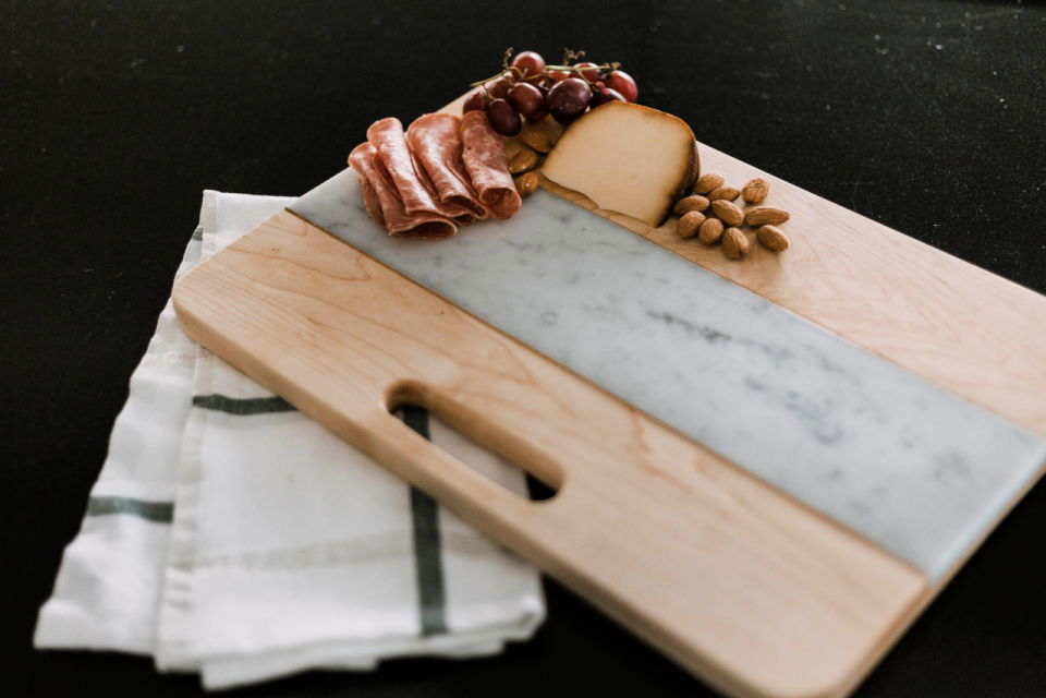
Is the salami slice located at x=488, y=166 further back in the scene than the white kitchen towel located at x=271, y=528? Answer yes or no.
Yes.

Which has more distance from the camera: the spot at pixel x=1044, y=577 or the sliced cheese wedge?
The sliced cheese wedge.

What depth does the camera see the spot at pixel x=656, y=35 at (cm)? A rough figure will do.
115 centimeters.

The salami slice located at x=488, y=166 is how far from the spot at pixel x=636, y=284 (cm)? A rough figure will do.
12 centimeters.

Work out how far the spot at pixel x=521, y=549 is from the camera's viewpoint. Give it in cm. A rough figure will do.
76 centimeters.

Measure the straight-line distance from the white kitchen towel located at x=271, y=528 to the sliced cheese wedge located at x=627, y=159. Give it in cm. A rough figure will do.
31 centimeters.

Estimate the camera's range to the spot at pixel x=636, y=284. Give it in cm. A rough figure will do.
87 centimeters.

